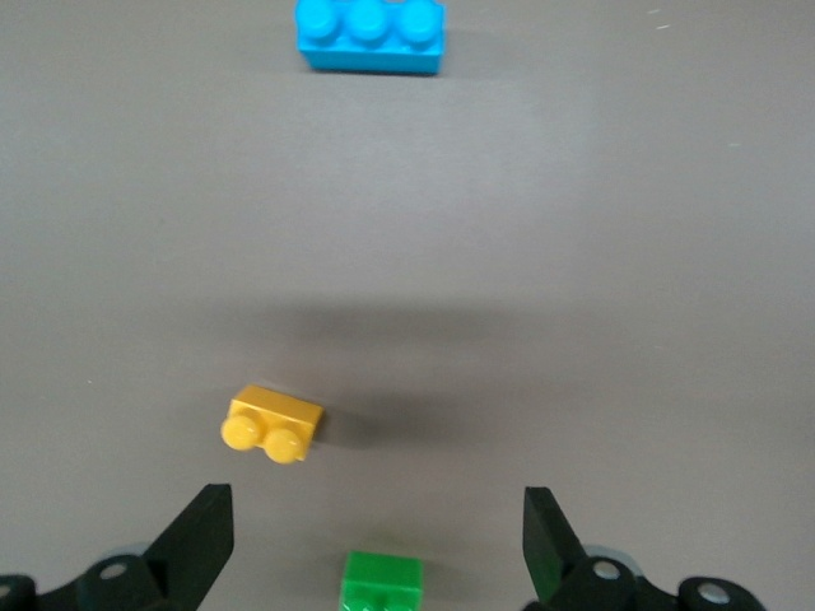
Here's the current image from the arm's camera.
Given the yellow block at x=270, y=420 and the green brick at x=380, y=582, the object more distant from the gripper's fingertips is the green brick.
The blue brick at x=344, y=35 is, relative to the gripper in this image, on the left.
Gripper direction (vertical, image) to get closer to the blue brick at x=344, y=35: up.
